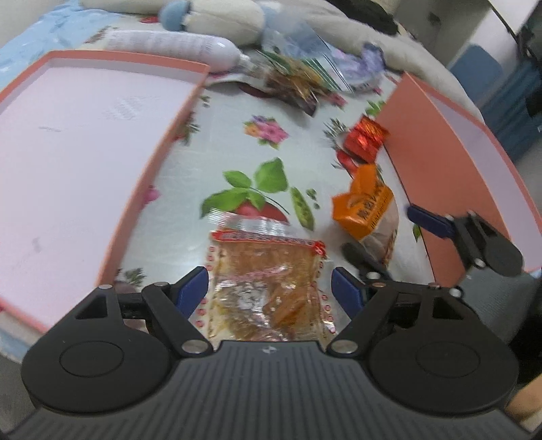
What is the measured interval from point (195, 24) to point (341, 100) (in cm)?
28.7

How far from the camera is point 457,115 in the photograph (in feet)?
1.279

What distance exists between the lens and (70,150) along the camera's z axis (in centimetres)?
20.3

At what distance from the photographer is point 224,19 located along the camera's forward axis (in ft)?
0.997

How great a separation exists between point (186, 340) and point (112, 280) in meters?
0.138

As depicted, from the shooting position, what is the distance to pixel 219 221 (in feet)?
0.725

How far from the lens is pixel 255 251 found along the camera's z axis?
0.197 meters

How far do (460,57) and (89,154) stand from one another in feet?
7.247

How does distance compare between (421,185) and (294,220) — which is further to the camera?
(421,185)

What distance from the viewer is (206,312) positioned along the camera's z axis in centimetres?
16.9

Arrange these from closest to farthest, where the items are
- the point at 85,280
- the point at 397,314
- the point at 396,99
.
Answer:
the point at 397,314, the point at 85,280, the point at 396,99

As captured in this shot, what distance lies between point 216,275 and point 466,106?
1.054 metres

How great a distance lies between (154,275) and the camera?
17.9 cm

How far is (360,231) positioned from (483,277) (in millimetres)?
114

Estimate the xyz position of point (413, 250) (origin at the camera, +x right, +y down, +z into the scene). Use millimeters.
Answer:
(178, 47, 279)

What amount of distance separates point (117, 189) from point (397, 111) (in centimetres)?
40.2

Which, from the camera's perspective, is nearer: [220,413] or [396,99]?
[220,413]

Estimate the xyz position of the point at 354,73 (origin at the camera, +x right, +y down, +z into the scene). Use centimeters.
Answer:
(16.6, -27.7, 43.0)

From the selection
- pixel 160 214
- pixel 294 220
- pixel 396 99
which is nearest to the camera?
pixel 160 214

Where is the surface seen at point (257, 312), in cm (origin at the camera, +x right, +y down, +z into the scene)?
(-1.0, 7.1, 17.1)

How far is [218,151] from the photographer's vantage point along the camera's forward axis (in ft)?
0.875

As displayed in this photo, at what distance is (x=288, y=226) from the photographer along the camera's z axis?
23.9 centimetres

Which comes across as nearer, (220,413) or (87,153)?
(220,413)
